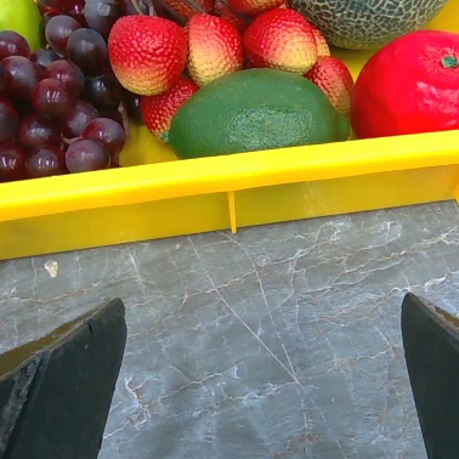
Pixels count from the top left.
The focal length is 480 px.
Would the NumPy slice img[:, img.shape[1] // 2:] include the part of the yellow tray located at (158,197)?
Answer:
No
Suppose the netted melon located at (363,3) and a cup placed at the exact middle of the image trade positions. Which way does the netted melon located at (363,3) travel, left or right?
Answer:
Left
